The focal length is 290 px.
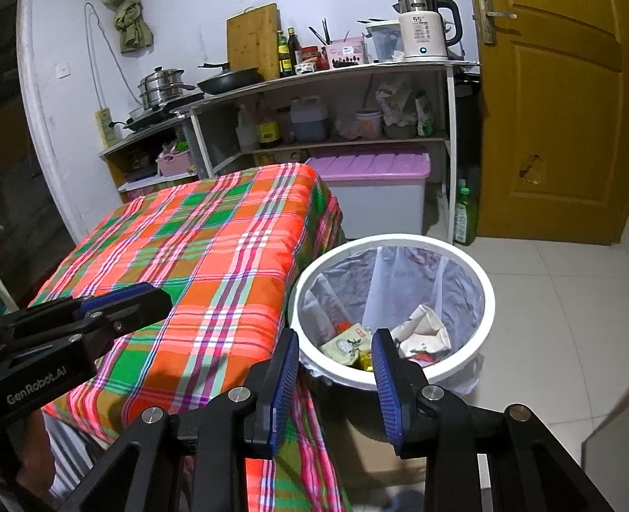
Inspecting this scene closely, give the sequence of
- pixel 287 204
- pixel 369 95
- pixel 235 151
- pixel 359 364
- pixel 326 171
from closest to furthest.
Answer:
pixel 359 364, pixel 287 204, pixel 326 171, pixel 369 95, pixel 235 151

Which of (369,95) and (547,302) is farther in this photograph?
(369,95)

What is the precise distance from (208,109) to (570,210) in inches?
65.15

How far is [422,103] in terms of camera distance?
1030 millimetres

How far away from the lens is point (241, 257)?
14.15 inches

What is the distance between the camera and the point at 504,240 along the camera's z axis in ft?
3.505

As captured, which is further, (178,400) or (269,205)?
(269,205)

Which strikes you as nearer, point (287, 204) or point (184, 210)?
point (287, 204)

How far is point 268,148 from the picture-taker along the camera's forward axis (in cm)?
136.1

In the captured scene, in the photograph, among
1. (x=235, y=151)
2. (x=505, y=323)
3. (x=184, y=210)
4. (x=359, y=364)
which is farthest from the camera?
(x=235, y=151)

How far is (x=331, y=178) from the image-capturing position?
1.079 meters

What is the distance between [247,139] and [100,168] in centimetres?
88.1

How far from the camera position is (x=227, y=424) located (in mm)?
63

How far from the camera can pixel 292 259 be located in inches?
14.44

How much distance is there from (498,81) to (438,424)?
3.631 ft

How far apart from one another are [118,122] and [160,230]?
1329 millimetres

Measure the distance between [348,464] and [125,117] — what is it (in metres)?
1.950

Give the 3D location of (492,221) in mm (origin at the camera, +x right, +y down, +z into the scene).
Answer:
(725, -148, 1040)

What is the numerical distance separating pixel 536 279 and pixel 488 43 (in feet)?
2.859

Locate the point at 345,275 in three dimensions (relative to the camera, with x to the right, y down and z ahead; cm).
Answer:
(4.6, 2.8, 42.9)

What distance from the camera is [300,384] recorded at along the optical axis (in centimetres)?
30.0

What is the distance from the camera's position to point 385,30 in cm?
84.4

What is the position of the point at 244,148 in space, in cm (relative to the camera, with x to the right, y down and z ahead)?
(-35.5, -54.1, 138.5)
